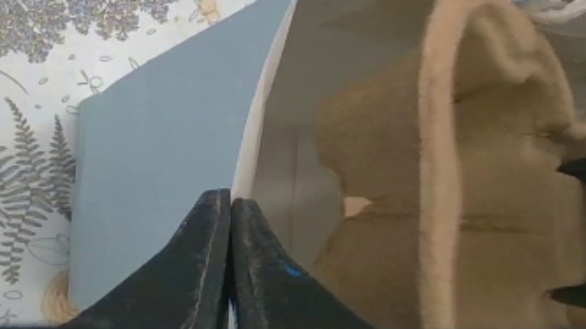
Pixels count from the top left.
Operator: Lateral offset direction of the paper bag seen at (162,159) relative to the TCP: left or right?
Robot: Left
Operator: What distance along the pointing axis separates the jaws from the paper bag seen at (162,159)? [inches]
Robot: 2.6in
